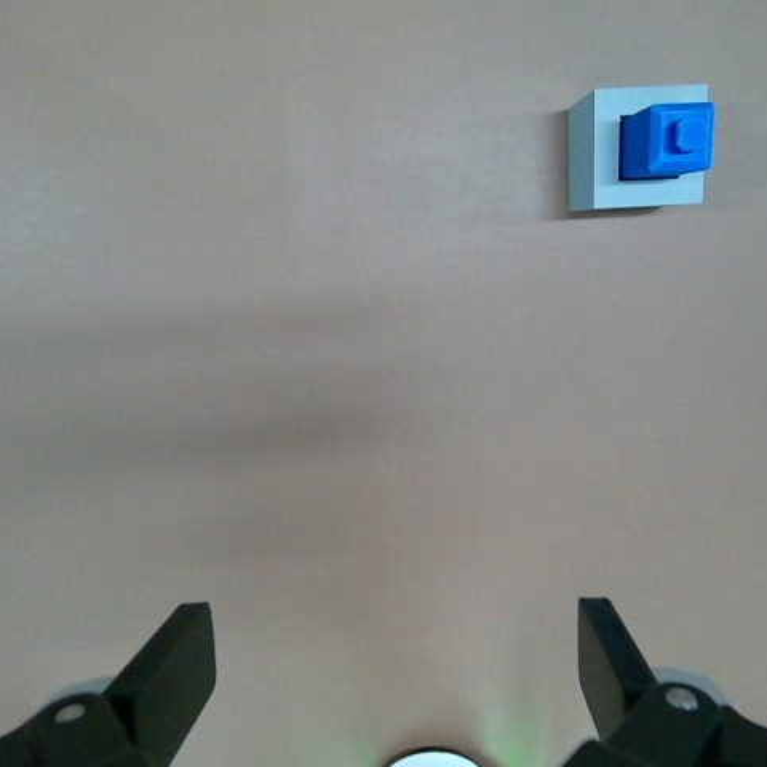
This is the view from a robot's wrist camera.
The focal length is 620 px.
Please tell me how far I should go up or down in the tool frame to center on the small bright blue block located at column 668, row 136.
193 mm up

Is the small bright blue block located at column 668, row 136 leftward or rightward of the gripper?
Right

